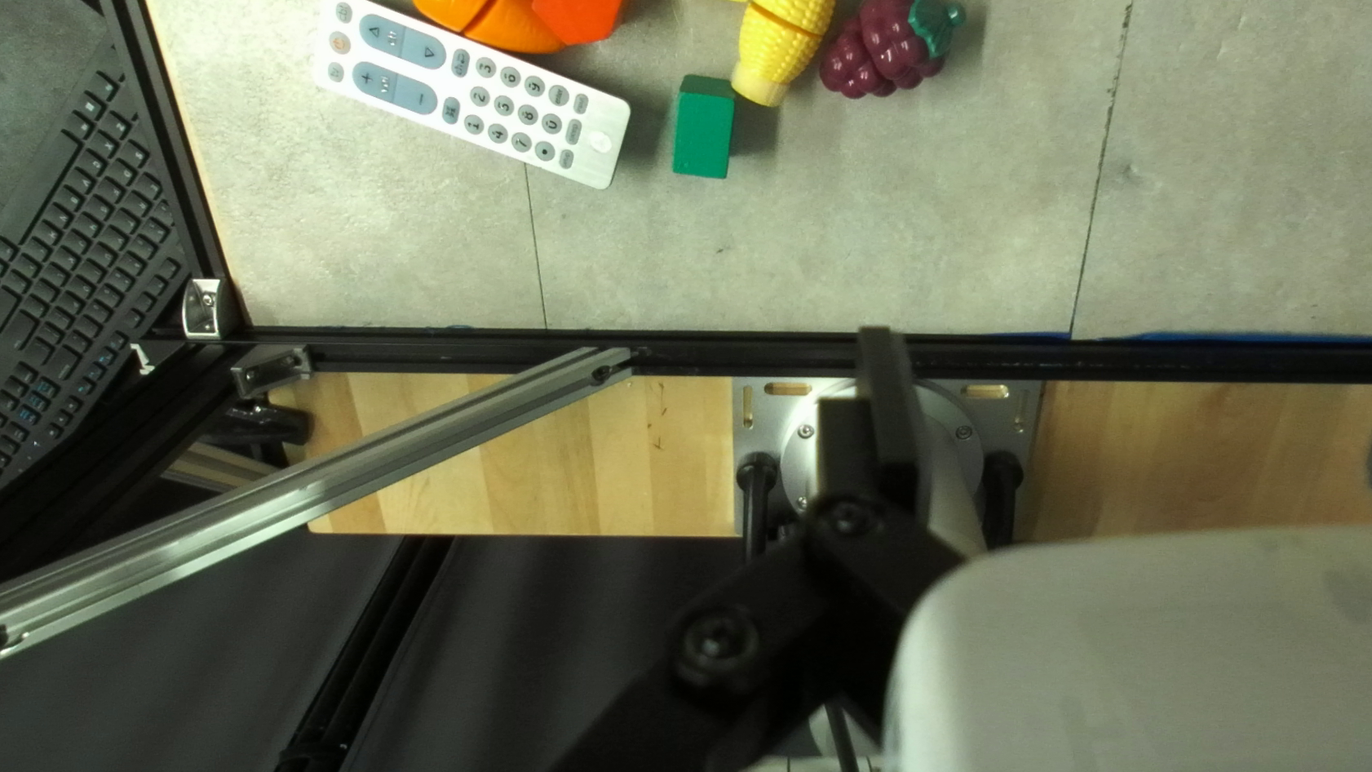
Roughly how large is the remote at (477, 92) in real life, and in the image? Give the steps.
True size: about 14.9 cm
Endpoints: (320, 34), (621, 146)
Apparent size = sqrt((621 - 320)^2 + (146 - 34)^2) = 321 px
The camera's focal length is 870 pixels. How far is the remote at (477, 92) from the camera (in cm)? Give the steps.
Depth = focal length * true size / apparent size = 870 * 14.9 / 321 = 40.4 cm
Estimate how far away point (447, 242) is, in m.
0.485
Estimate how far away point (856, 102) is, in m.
0.448
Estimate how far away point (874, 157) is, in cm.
46.1
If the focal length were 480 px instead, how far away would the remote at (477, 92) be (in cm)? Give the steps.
Depth = focal length * true size / apparent size = 480 * 14.9 / 321 = 22.3 cm
